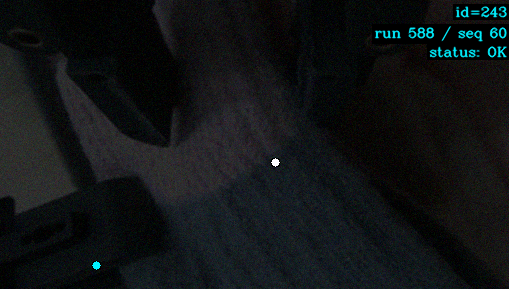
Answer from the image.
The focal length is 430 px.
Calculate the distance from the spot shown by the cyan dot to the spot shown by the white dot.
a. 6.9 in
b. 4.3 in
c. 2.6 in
c.
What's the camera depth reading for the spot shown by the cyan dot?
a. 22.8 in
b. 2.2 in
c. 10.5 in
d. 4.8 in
d.
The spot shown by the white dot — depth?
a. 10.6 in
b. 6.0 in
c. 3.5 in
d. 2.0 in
c.
